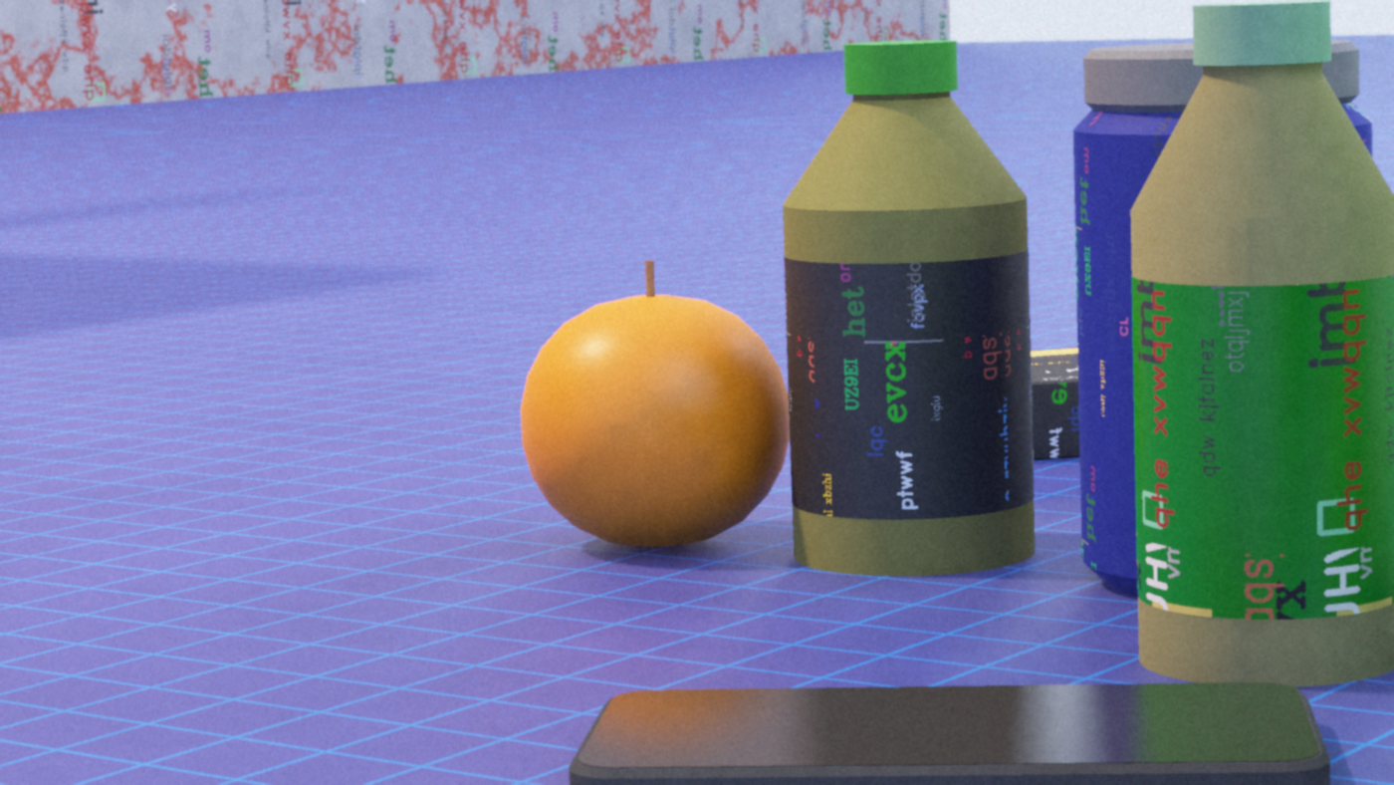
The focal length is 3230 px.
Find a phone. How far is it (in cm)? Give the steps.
Pixel: (958, 736)
Endpoints: (587, 733), (1320, 733)
Apparent size = 1320 - 587 = 733 px
Real size ≈ 14.4 cm
Depth = focal length × real size / apparent size = 3230 × 14.4 / 733 = 63.5 cm
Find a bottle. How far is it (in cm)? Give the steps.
Pixel: (908, 333)
Endpoints: (899, 41), (915, 575)
Apparent size = √((915 - 899)² + (575 - 41)²) = 534 px
Real size ≈ 13.9 cm
Depth = focal length × real size / apparent size = 3230 × 13.9 / 534 = 84.1 cm
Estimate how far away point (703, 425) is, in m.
0.866
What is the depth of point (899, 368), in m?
0.837
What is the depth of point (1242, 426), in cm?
69.6
